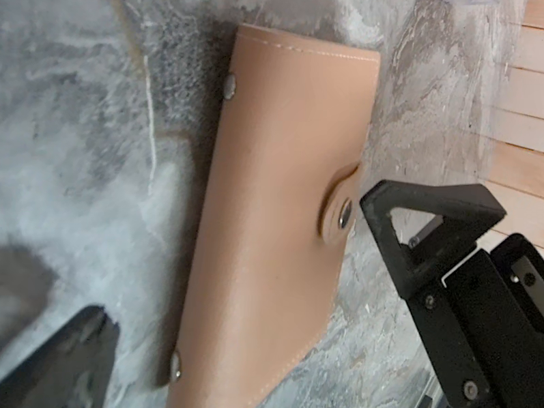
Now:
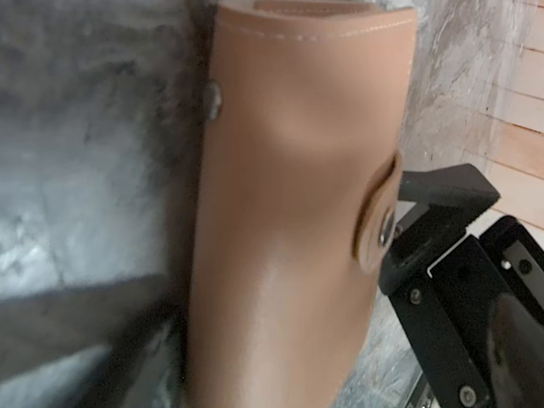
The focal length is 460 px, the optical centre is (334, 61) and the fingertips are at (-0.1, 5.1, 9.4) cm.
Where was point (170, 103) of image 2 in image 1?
[111, 109]
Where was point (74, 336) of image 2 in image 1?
[26, 307]
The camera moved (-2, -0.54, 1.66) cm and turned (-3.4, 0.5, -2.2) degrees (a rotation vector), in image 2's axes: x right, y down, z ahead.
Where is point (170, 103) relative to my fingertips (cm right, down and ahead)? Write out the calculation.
In image 1: (111, 109)
Lens distortion: small
Corrected for the turn = (111, 109) rotated by (3.4, -0.5, 2.2) degrees = (106, 73)
Shift in x = 106 − 170 = -64 px
Pixels from centre = 106 − 334 = -228 px
Depth = (focal length × move right − pixels from centre × move ahead) ÷ shift = (460 × (-2) − (-228) × 1.66) ÷ (-64) = (-920 − (-378.48)) ÷ (-64) = -541.52 ÷ (-64) = 8.5 cm
Right of the camera = (x − centre x) × depth ÷ focal length = (170 − 334) × 8.5 ÷ 460 = -3.0 cm
Down from the camera = (y − centre y) × depth ÷ focal length = (103 − 61) × 8.5 ÷ 460 = 0.8 cm
From the fingertips = (right, down, depth) − fingertips = (-3.0, 0.8, 8.5) − (-0.1, 5.1, 9.4) = (-2.9, -4.3, -0.9) cm
Is that point where the fingertips would close? no
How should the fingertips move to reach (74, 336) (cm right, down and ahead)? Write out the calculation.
In image 1: (26, 307)
Lens distortion: small
Corrected for the turn = (26, 307) rotated by (3.4, -0.5, 2.2) degrees = (21, 263)
Shift in y = 263 − 336 = -73 px
Pixels from centre = 263 − 61 = 202 px
Depth = (focal length × move down − pixels from centre × move ahead) ÷ shift = (460 × (-0.54) − 202 × 1.66) ÷ (-73) = (-248.4 − 335.32) ÷ (-73) = -583.72 ÷ (-73) = 8.0 cm
Right of the camera ≈ -4.5 cm
Down from the camera ≈ 4.5 cm
From the fingertips = (right, down, depth) − fingertips = (-4.5, 4.5, 8.0) − (-0.1, 5.1, 9.4) = (-4.4, -0.6, -1.4) cm
Is that point where the fingertips would close? maybe
